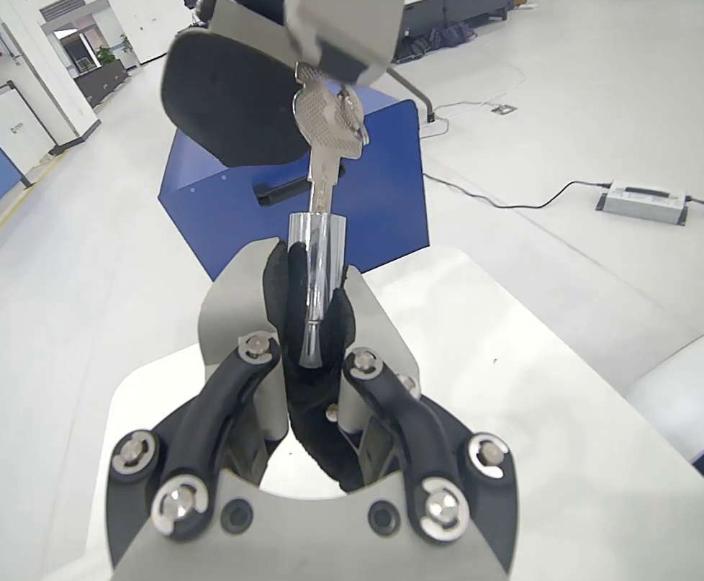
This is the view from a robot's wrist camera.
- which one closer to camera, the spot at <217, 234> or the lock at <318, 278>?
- The lock at <318, 278>
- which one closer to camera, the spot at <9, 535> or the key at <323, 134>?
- The key at <323, 134>
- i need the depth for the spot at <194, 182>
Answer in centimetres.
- 47.8 centimetres
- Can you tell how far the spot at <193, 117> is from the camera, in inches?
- 5.2 inches
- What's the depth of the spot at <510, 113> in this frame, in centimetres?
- 232.0 centimetres
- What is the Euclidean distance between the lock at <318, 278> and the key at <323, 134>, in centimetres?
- 4.7 centimetres
